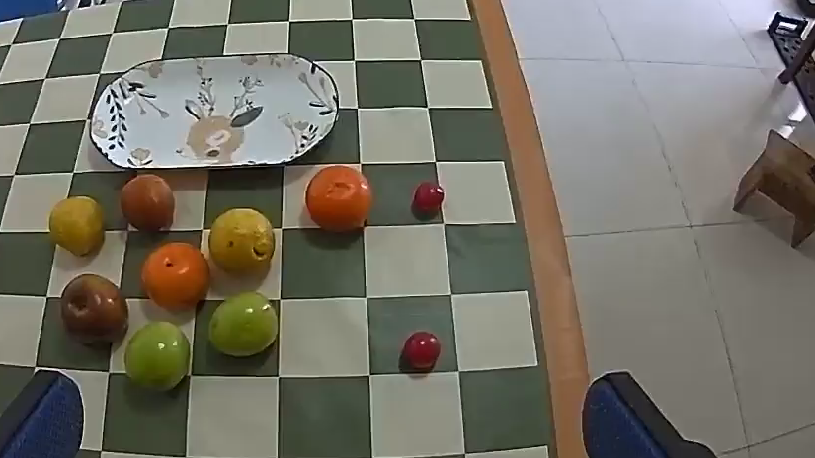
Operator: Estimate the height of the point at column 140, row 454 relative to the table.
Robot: approx. 0 millimetres
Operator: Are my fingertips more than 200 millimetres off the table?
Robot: yes
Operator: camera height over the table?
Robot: approx. 521 millimetres
